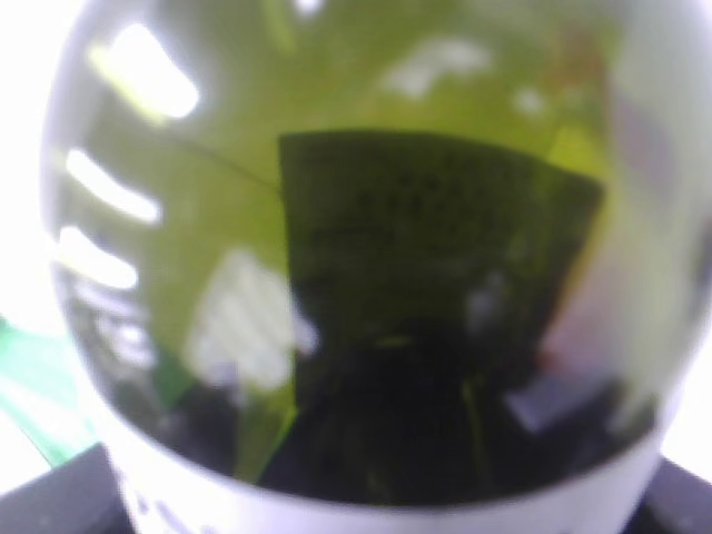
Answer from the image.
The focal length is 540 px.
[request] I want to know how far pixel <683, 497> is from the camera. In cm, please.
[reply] 7.2cm
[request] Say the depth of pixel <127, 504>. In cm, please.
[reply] 6.8cm
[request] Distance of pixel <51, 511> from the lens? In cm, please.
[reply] 6.4cm
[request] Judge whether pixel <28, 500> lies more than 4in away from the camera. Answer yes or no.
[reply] no
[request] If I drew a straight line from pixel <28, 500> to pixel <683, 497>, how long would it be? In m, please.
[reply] 0.083m
